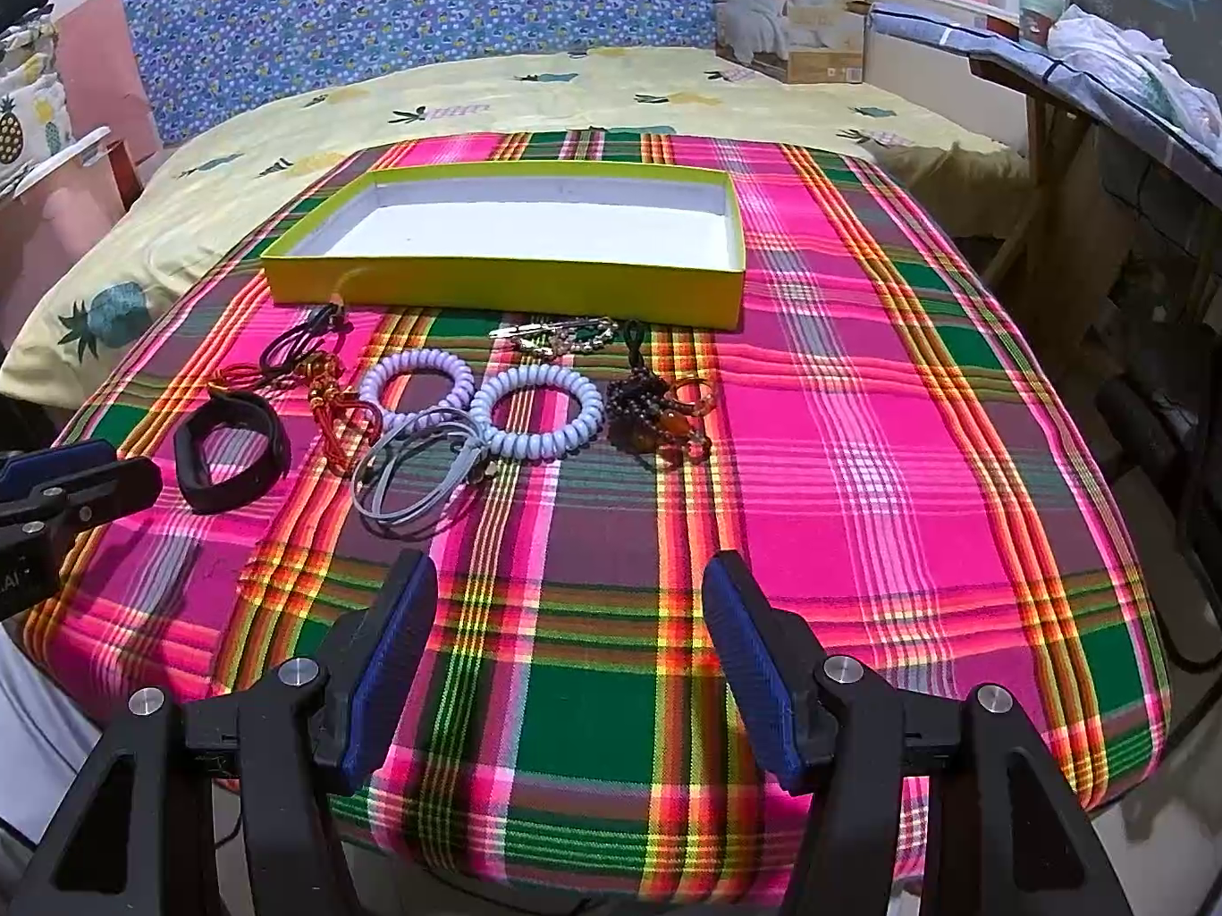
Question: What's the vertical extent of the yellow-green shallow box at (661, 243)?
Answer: The yellow-green shallow box at (661, 243) stands 1.3 inches high.

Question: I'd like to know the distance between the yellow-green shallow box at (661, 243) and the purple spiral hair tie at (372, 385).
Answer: The yellow-green shallow box at (661, 243) and the purple spiral hair tie at (372, 385) are 7.7 inches apart.

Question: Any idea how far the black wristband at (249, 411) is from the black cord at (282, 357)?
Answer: From the black wristband at (249, 411) to the black cord at (282, 357) it is 2.1 inches.

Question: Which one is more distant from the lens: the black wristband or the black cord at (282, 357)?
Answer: Measured from the camera, the farther of the black wristband and the black cord at (282, 357) is the black cord.

